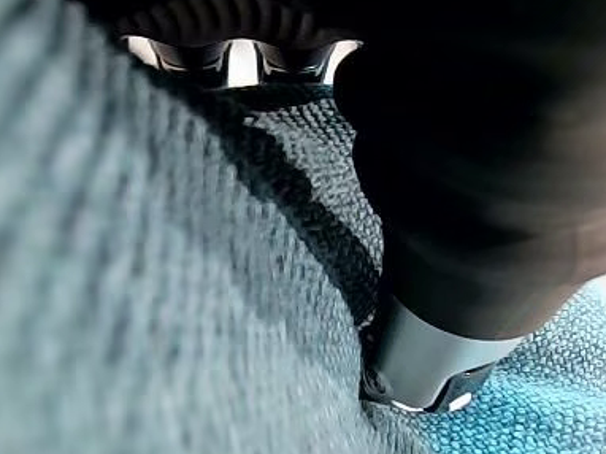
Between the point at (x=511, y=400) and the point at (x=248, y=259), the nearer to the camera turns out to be the point at (x=248, y=259).
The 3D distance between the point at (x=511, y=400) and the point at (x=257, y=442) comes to 7.0 centimeters.
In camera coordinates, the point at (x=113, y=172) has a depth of 5.3 centimeters.
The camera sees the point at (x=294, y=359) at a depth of 7.2 centimeters.
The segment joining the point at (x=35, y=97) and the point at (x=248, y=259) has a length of 3.4 centimeters.
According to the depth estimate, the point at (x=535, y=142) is 5.4 centimeters from the camera.
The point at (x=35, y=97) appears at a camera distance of 4.8 centimeters.
